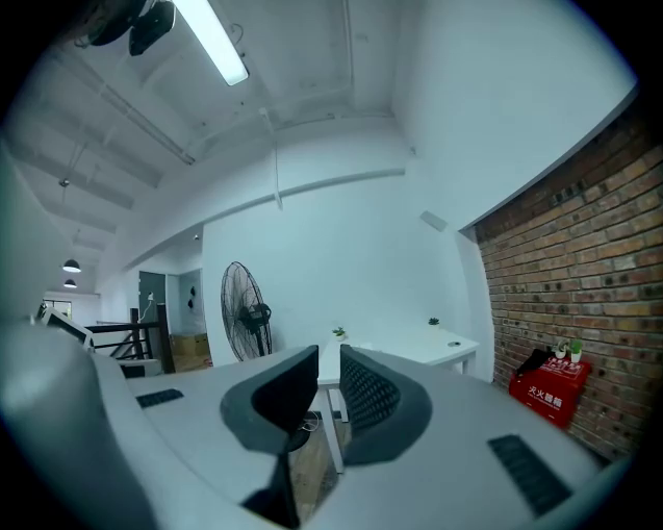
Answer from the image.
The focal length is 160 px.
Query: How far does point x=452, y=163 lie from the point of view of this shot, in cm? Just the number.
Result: 86
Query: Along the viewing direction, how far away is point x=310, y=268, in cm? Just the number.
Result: 127
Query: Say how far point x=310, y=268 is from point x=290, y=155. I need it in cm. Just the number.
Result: 120
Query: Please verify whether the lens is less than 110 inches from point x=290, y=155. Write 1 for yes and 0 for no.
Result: 1
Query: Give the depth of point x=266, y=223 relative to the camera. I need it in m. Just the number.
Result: 1.39
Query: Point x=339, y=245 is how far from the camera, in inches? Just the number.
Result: 50
